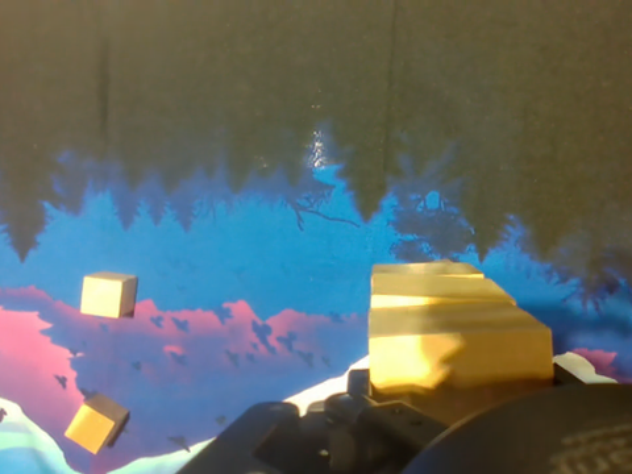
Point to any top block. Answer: column 457, row 345
